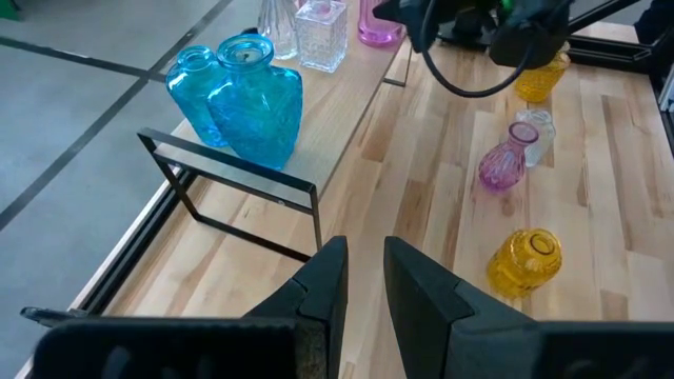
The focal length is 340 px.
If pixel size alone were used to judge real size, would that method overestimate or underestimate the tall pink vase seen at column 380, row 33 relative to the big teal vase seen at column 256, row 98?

Underestimate.

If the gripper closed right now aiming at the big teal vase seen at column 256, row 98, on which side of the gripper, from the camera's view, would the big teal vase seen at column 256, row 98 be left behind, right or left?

Left.

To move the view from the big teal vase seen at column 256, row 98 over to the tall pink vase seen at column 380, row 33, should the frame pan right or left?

Right.

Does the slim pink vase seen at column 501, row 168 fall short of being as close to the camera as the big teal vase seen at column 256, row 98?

Yes.

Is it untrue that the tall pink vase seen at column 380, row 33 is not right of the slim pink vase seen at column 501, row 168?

No.

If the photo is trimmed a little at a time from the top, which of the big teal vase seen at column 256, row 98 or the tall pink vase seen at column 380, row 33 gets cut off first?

The tall pink vase.

